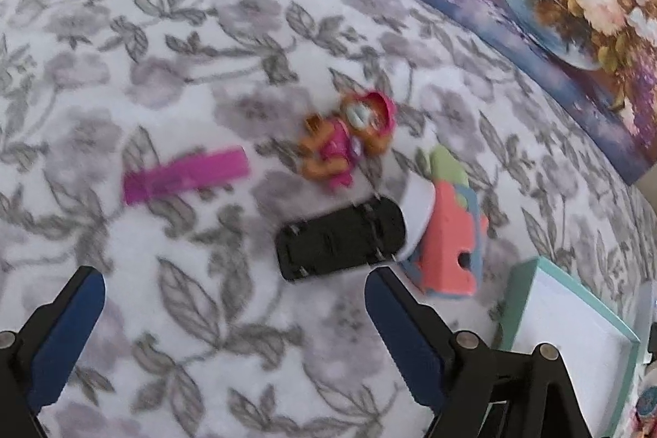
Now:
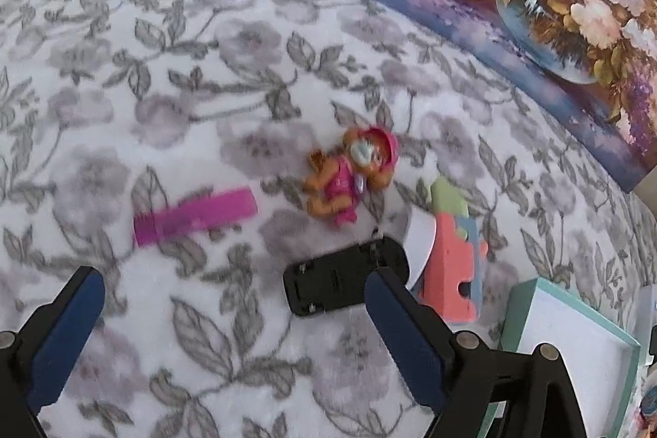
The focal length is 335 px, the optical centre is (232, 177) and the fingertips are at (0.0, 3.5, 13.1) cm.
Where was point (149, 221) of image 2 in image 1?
[139, 180]
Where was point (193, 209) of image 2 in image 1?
[185, 168]
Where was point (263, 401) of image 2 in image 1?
[250, 372]
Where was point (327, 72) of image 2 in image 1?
[326, 40]
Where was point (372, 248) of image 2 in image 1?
[368, 209]
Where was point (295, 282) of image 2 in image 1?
[287, 245]
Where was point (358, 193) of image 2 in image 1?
[354, 157]
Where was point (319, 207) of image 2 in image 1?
[314, 168]
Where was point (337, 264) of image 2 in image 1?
[331, 227]
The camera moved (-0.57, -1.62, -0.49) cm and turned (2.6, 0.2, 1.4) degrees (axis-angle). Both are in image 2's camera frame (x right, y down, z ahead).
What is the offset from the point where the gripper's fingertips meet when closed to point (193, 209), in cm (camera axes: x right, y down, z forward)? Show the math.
In image 1: (185, 168)
Lens distortion: small
With the camera's turn undone = (185, 168) rotated by (-2.6, -0.2, -1.4) degrees = (184, 184)
Parallax in y = 184 - 209 = -25 px
Pixels from centre = 184 - 177 = 7 px
Depth = (focal length * move down - pixels from centre * move ahead) / parallax = (335 * (-1.62) - 7 * (-0.49)) / (-25) = (-542.7 - (-3.43)) / (-25) = -539.27 / (-25) = 21.6 cm
Right of the camera = (x - centre x) * depth / focal length = (193 - 232) * 21.6 / 335 = -2.5 cm
Down from the camera = (y - centre y) * depth / focal length = (209 - 177) * 21.6 / 335 = 2.1 cm
Offset = (right, down, depth) - fingertips = (-2.5, 2.1, 21.6) - (0.0, 3.5, 13.1) = (-2.5, -1.4, 8.5) cm
Is that point where the fingertips would close? no
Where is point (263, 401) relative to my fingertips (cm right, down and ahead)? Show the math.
In image 1: (250, 372)
Lens distortion: too large to triangulate
Depth by eye: about 16.9 cm
Right of the camera: about 1.8 cm
Down from the camera: about 13.5 cm
Offset = (right, down, depth) - fingertips = (1.8, 13.5, 16.9) - (0.0, 3.5, 13.1) = (1.8, 10.0, 3.8) cm
Is that point where the fingertips would close? no
